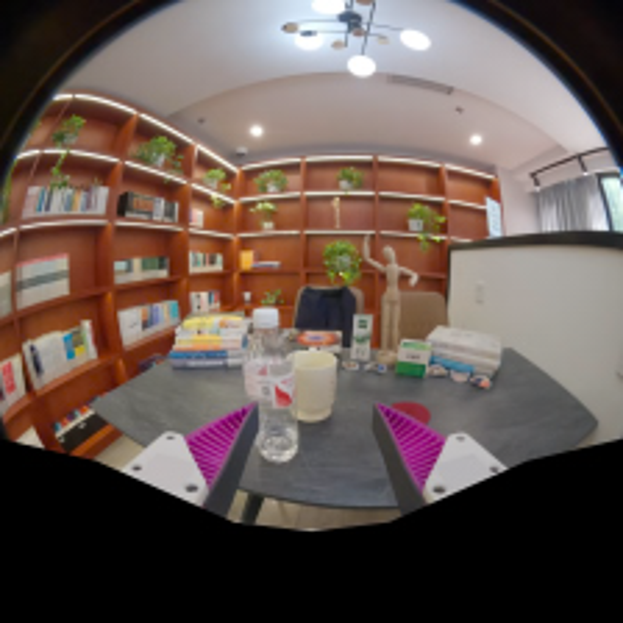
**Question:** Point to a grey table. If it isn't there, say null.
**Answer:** <349, 451>

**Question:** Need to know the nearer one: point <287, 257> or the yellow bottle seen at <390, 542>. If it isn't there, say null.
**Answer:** null

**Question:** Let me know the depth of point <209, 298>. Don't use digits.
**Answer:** Eight feet

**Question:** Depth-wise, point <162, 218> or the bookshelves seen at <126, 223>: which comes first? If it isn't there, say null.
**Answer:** The bookshelves seen at <126, 223>

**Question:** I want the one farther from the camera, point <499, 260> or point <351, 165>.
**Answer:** Point <351, 165>

